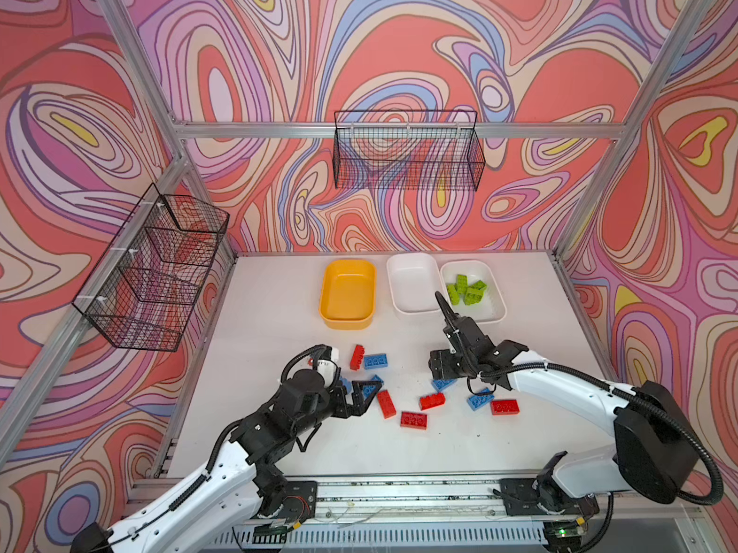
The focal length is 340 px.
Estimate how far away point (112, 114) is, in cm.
73.4
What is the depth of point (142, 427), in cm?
80.9
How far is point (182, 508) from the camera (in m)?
0.46
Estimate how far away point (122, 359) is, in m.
0.76
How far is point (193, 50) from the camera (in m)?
0.80
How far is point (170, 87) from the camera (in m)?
0.86
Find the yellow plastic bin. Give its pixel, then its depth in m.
(348, 300), 1.095 m
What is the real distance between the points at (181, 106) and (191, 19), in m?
0.21
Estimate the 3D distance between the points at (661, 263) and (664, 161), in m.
0.24
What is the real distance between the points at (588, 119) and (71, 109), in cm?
118.1
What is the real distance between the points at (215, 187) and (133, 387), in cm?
61.1
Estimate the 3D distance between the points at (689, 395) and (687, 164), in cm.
50.8
